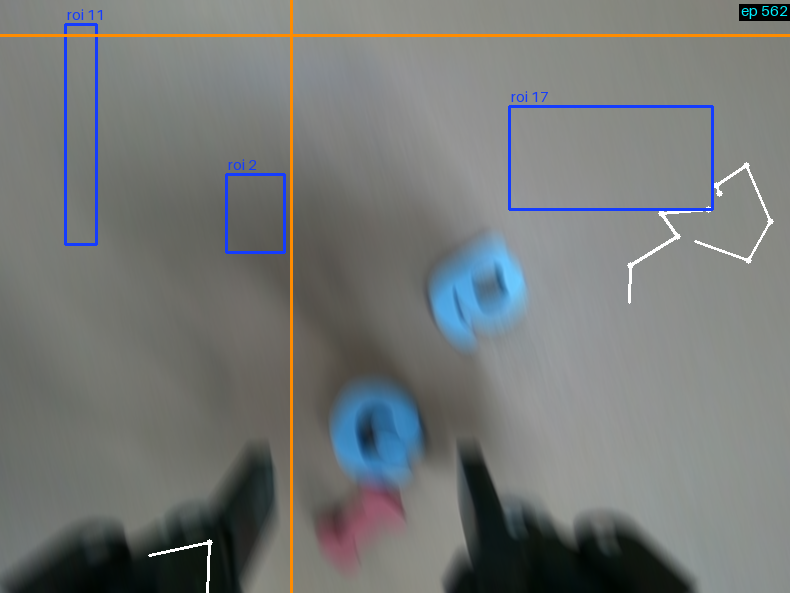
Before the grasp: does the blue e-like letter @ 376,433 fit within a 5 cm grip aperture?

yes

